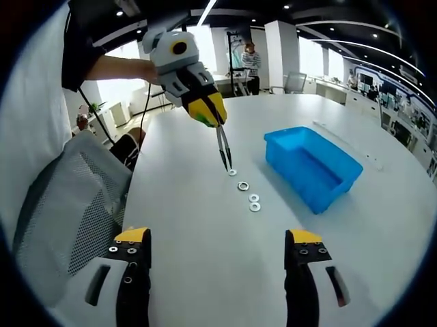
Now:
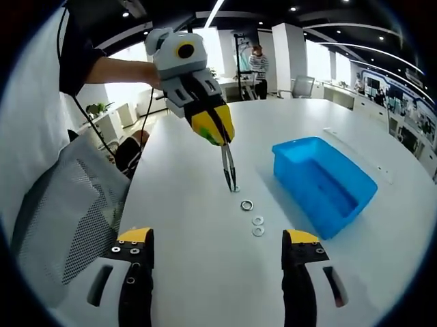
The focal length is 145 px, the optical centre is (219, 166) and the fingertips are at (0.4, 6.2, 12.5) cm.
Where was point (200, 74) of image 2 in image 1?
[193, 67]
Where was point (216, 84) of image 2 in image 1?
[208, 76]
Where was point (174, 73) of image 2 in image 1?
[170, 68]
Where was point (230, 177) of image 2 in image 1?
[226, 157]
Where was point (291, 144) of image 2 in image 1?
[282, 133]
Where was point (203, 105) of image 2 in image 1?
[198, 93]
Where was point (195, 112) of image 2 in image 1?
[191, 100]
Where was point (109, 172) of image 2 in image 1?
[111, 163]
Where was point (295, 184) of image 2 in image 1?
[286, 168]
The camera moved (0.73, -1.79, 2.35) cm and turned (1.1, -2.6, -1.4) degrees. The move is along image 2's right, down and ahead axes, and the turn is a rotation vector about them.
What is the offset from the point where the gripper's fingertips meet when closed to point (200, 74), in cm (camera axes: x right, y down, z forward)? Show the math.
Match in image 1: (193, 67)
Lens distortion: too large to triangulate
Depth ≈ 18.4 cm
Right of the camera ≈ -2.8 cm
Down from the camera ≈ -13.9 cm
Offset = (right, down, depth) − fingertips = (-2.8, -13.9, 18.4) − (0.4, 6.2, 12.5) = (-3.2, -20.1, 5.9) cm
Between the fingers? no
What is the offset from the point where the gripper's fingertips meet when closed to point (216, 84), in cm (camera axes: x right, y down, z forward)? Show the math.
Match in image 1: (208, 76)
Lens distortion: too large to triangulate
Depth ≈ 18.4 cm
Right of the camera ≈ -0.5 cm
Down from the camera ≈ -11.8 cm
Offset = (right, down, depth) − fingertips = (-0.5, -11.8, 18.4) − (0.4, 6.2, 12.5) = (-0.9, -18.0, 5.9) cm
Between the fingers? no
